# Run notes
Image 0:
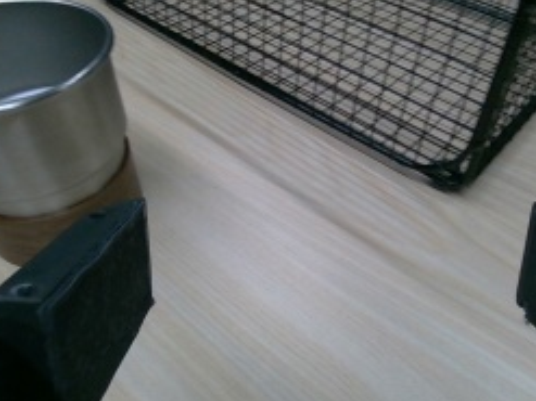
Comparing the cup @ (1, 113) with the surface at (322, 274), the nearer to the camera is the cup @ (1, 113).
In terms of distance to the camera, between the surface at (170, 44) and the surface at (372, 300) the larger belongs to the surface at (170, 44).
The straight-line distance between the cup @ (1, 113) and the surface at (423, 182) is 0.189 m.
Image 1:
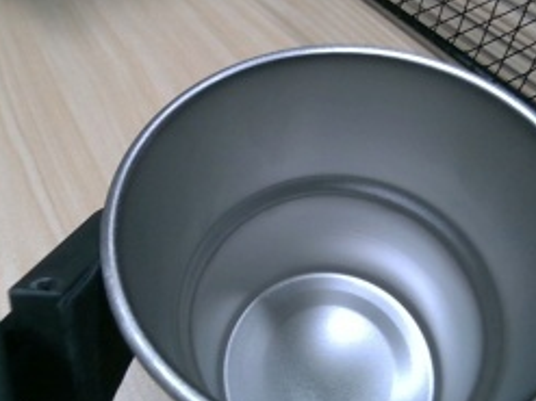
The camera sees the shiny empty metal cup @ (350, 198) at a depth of 0.108 m.
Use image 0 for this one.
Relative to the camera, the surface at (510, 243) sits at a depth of 0.214 m.
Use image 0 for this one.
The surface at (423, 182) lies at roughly 0.241 m from the camera.
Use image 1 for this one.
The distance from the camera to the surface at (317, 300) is 0.124 m.
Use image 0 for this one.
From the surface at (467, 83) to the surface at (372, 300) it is 0.179 m.
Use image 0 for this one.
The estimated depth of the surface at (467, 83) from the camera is 0.298 m.
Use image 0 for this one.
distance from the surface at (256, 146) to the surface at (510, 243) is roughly 0.136 m
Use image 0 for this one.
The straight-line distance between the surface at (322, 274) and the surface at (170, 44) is 0.214 m.
